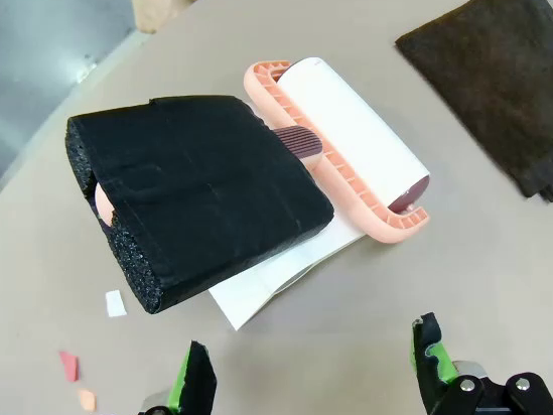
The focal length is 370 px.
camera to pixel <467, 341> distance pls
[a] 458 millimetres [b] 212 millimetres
b
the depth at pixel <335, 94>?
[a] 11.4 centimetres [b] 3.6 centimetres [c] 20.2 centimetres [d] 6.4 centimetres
c
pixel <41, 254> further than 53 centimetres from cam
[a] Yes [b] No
b
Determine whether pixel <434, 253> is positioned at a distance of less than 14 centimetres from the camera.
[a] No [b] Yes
a
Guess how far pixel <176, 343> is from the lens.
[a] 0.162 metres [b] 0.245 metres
b
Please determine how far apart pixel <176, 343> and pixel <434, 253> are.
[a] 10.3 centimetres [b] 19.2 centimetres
b
